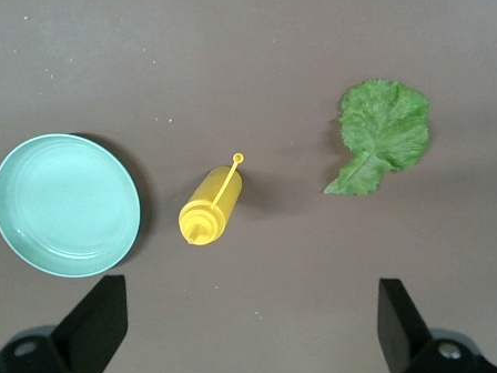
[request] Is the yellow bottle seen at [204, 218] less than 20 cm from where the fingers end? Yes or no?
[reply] No
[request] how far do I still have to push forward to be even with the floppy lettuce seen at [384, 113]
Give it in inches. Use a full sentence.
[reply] Only counting the approach direction, the floppy lettuce seen at [384, 113] is forward of the fingertip plane by 15.1 in.
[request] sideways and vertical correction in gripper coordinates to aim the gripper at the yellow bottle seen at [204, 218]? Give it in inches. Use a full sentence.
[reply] The in-plane displacement from the gripper axis to the yellow bottle seen at [204, 218] amounts to 2.6 in to the left and 2.1 in down.
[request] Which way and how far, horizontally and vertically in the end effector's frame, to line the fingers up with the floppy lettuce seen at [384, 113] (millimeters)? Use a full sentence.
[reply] Aligning the claw with the floppy lettuce seen at [384, 113] in the tool frame takes 140 mm to the right and 38 mm up.
